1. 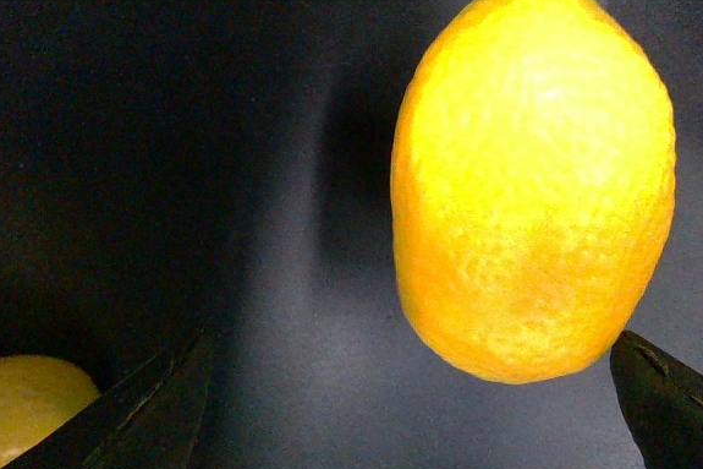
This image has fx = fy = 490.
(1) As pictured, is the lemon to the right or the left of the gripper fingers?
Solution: right
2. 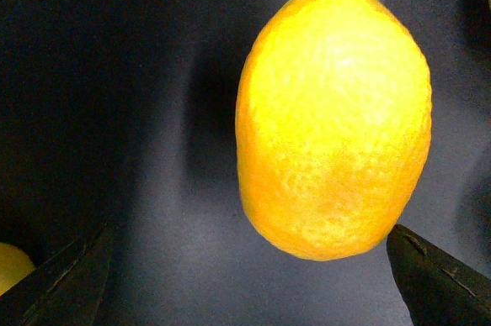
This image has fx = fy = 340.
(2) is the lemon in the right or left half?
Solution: right
